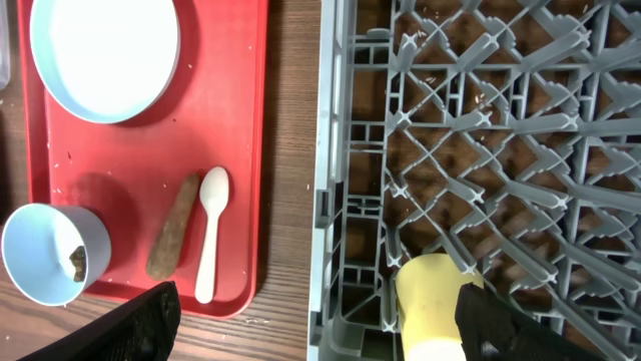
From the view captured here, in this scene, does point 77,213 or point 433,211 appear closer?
point 433,211

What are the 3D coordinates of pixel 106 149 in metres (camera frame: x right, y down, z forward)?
(-0.250, -0.035, 0.383)

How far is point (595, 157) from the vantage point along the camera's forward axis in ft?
0.920

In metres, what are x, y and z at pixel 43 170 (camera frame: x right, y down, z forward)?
(-0.342, -0.011, 0.402)

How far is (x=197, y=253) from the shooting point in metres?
0.369

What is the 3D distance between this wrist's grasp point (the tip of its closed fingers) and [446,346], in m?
0.177

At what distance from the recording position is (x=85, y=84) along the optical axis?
377 mm

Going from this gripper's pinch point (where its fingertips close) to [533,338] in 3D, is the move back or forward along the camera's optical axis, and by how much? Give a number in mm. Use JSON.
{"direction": "back", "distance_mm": 32}

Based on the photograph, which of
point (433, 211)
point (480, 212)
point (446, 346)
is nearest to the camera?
point (446, 346)

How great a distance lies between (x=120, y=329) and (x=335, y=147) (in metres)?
0.208

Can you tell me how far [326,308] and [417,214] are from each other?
121 millimetres

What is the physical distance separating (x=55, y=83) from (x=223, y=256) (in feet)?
0.935

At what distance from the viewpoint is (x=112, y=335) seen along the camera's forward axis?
0.065 m

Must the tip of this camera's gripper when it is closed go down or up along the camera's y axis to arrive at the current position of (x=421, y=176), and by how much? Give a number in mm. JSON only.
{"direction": "up", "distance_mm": 37}

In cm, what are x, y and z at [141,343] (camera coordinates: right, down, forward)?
(-4.2, 3.9, 7.7)

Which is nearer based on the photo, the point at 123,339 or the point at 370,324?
the point at 123,339

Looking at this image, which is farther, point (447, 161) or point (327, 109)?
point (447, 161)

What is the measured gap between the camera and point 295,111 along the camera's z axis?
33.4 cm

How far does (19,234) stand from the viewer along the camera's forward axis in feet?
1.213

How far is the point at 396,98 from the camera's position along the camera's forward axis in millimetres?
305

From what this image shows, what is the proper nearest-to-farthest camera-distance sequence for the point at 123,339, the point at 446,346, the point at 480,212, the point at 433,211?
the point at 123,339, the point at 446,346, the point at 480,212, the point at 433,211

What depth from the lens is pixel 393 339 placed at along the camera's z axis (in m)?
0.313

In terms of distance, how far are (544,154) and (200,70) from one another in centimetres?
34.4

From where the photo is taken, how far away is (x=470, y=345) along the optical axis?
87 millimetres

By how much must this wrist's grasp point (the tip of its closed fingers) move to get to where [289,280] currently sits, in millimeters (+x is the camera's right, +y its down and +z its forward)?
(-30, 75, 260)

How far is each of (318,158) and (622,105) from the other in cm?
25.4

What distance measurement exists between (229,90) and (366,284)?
0.246m
